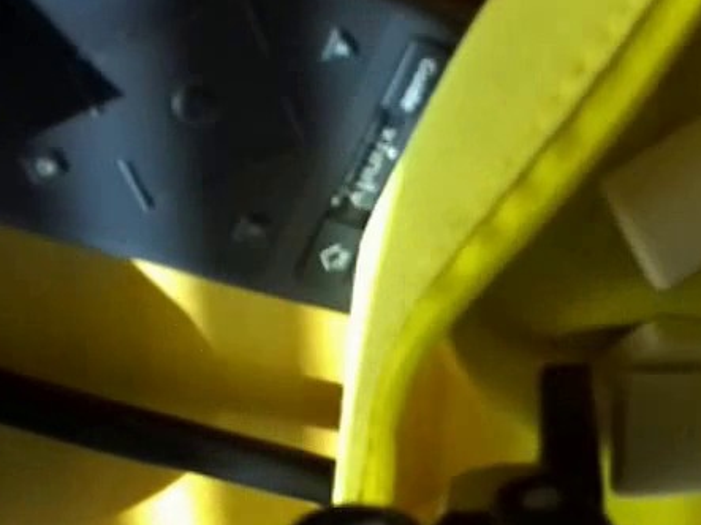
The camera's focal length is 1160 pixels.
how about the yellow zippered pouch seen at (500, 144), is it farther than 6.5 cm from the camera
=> yes
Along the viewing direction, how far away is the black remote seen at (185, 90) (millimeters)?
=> 140
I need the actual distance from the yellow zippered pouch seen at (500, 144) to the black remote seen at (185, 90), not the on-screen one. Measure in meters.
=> 0.037
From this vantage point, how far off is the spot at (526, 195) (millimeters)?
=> 129
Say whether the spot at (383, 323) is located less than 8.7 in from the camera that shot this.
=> yes
